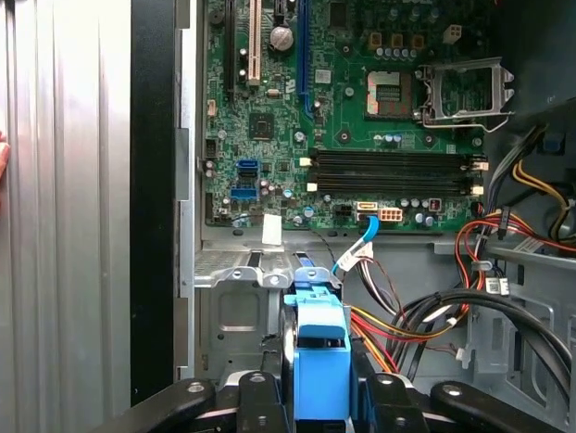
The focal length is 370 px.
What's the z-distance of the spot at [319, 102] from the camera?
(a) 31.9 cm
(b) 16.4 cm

a

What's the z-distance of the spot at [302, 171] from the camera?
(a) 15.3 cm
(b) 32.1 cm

b

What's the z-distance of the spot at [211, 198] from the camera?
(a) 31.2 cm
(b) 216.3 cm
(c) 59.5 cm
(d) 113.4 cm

a

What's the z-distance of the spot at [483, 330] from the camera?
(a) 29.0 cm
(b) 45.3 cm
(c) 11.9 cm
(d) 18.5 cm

a

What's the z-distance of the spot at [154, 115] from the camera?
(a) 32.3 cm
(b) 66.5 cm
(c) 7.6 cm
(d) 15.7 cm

d

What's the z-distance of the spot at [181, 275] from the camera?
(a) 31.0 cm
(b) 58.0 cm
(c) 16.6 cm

c

